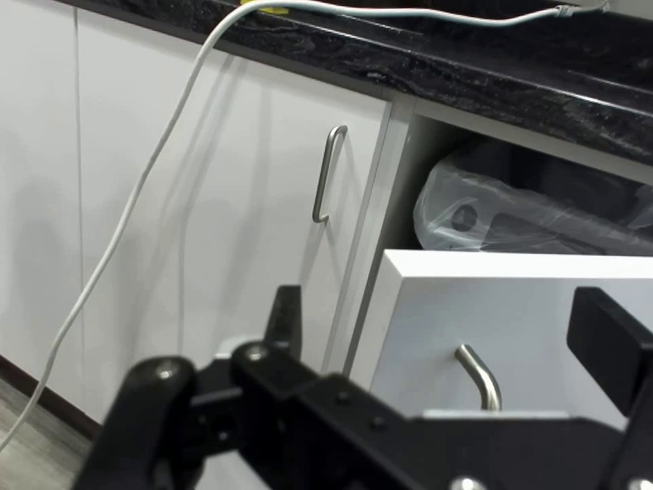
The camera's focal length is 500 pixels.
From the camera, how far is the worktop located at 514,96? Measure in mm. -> 427
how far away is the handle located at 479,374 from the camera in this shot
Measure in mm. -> 187
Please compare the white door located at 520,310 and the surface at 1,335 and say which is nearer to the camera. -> white door located at 520,310
